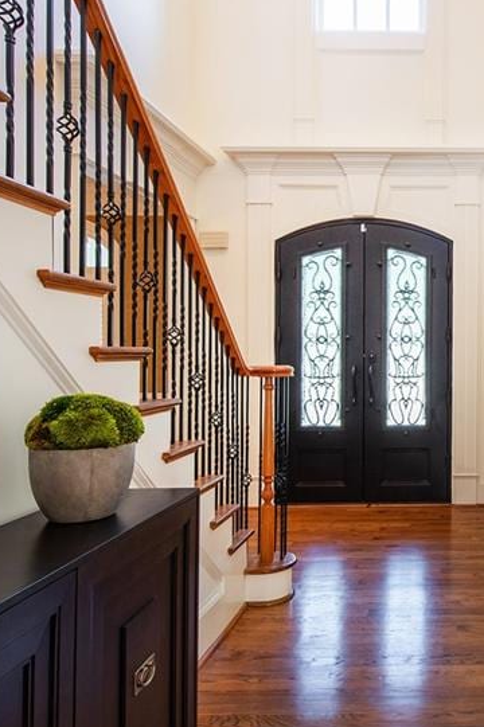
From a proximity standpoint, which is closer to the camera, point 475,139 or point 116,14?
point 116,14

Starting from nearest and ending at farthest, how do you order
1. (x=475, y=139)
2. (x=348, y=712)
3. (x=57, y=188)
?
1. (x=348, y=712)
2. (x=57, y=188)
3. (x=475, y=139)

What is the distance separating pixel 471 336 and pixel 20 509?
15.2ft

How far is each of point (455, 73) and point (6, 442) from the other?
17.3 ft

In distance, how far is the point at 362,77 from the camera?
215 inches

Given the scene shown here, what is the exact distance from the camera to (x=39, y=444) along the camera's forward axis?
143 cm

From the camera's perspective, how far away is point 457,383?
5.45 meters

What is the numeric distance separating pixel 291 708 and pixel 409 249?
4.00 metres

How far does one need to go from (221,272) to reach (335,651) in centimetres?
343

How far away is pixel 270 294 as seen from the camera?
5.47 m

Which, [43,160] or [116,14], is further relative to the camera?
[116,14]

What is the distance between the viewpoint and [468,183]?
5.38m

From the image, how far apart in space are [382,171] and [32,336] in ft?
14.6

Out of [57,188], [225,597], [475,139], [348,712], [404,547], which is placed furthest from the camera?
[475,139]

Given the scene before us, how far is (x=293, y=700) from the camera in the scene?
7.94 ft

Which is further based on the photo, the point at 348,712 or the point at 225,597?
the point at 225,597

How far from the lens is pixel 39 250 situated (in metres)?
1.63

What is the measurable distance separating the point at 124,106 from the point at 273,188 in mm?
3425

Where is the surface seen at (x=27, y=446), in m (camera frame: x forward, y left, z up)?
(1.45, 0.49, -0.19)

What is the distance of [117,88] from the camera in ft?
6.96

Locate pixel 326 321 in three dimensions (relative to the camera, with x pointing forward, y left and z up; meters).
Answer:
(5.48, -0.72, 0.36)

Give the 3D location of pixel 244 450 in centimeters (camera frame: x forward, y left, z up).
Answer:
(363, -1, -49)

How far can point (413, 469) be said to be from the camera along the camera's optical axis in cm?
548
